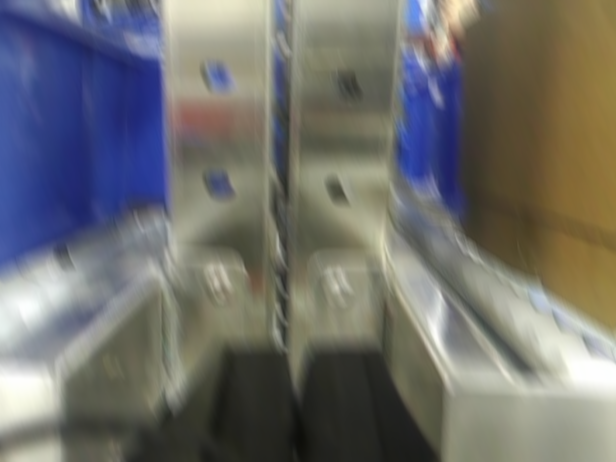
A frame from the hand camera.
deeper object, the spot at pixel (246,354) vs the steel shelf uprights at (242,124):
the steel shelf uprights at (242,124)
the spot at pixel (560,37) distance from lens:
0.360 m
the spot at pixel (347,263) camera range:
0.292 m
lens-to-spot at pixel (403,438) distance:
0.081 m
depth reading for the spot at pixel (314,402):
0.089 m
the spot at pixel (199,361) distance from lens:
0.292 m
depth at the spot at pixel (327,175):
0.284 m
